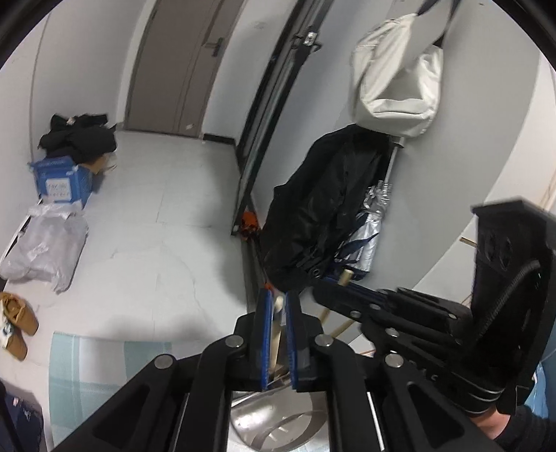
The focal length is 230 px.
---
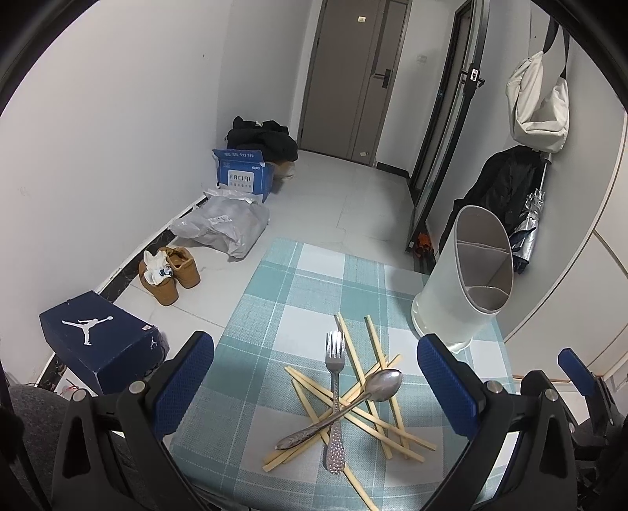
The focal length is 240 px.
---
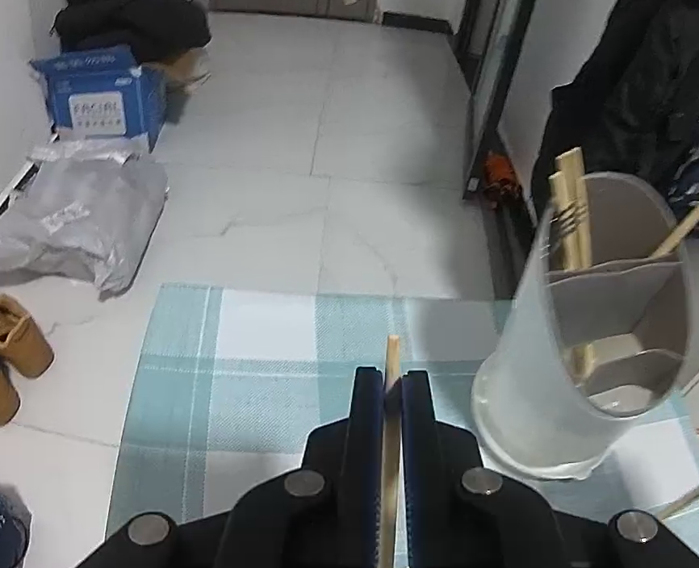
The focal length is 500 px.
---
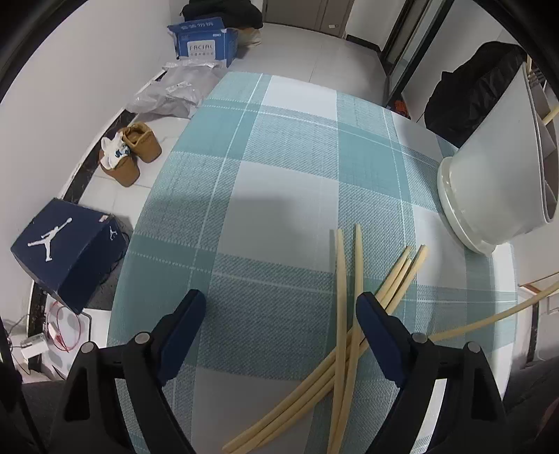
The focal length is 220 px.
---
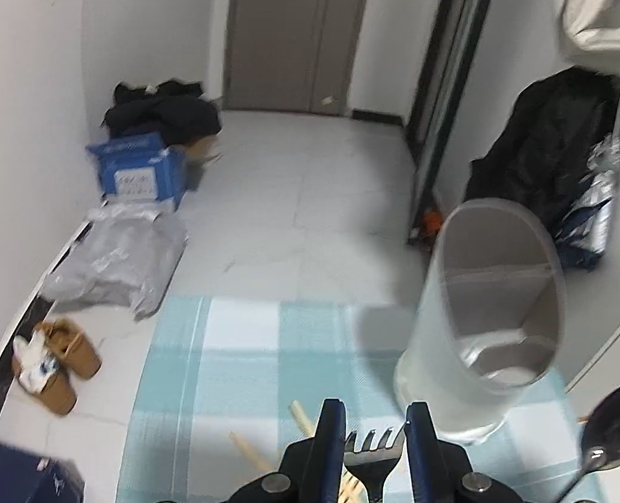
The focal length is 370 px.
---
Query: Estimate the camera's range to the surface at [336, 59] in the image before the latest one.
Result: 109.4 cm.
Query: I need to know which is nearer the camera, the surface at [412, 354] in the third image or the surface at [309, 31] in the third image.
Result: The surface at [412, 354] in the third image.
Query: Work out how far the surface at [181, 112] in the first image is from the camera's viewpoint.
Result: 193.0 cm.
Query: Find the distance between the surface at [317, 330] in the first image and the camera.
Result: 8.3 cm.
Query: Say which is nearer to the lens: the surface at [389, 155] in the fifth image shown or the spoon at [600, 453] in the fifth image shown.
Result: The spoon at [600, 453] in the fifth image shown.
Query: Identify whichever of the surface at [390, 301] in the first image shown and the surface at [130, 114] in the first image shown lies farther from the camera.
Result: The surface at [130, 114] in the first image shown.
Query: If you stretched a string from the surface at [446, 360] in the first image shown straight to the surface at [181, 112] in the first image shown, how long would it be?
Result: 245.0 cm.
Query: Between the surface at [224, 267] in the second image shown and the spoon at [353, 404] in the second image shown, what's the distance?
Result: 83.6 cm.
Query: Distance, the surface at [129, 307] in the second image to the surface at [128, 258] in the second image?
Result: 19.9 cm.
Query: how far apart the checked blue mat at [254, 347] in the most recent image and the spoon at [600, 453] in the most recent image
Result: 30.3 cm.
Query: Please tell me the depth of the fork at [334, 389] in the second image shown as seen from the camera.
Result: 24.2 cm.
